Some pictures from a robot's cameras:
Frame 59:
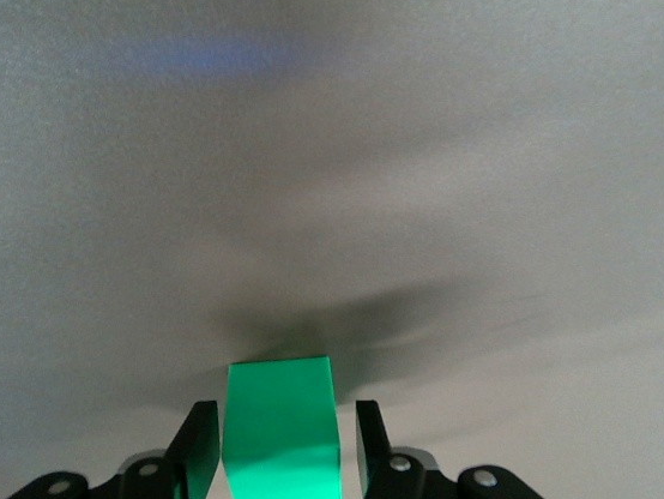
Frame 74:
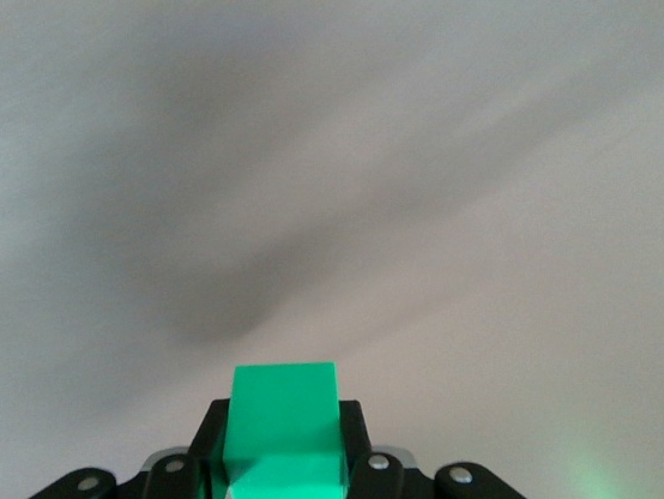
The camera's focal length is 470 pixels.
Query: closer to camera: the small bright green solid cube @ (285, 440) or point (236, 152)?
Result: The small bright green solid cube @ (285, 440).
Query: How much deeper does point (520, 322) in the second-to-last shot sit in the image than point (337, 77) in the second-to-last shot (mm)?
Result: 53 mm.
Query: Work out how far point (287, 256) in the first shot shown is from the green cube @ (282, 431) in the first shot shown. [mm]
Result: 54 mm.
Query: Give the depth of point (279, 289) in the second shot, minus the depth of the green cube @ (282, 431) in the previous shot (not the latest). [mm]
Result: 121 mm.
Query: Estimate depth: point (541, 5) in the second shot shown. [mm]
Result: 190 mm.
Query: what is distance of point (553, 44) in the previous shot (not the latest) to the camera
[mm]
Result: 110 mm.
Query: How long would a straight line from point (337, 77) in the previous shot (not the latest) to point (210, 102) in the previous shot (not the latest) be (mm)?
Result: 31 mm.
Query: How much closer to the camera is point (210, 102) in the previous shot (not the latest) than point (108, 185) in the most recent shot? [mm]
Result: 103 mm.
